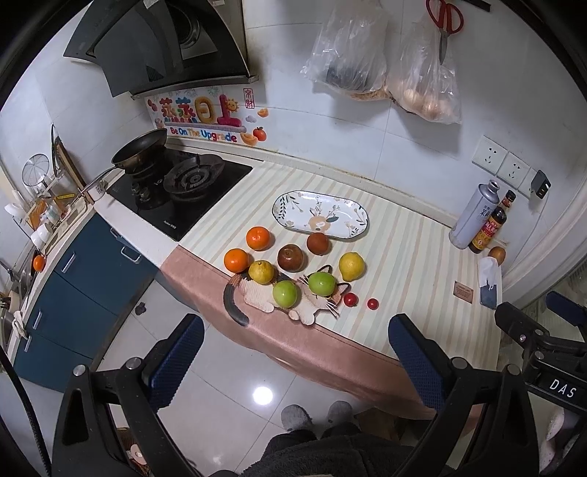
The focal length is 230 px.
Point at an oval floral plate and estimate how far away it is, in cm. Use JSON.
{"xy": [302, 211], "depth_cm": 66.2}
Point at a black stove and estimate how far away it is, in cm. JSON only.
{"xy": [139, 191], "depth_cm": 72.3}
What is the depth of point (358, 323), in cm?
47.2
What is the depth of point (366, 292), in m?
0.515
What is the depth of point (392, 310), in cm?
48.4
